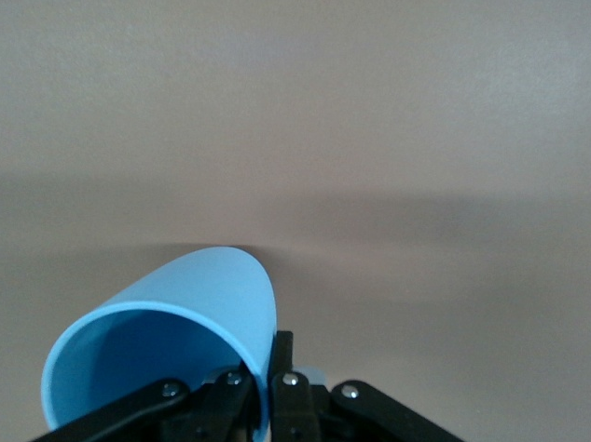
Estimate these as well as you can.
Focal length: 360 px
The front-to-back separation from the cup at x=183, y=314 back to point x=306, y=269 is 10.8 centimetres.
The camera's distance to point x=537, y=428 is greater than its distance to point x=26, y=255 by 3.7 centimetres.
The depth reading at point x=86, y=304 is 22.6 centimetres.
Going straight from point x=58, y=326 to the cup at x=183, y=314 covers 16.7 centimetres.
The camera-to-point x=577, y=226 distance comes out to 22.1 centimetres.
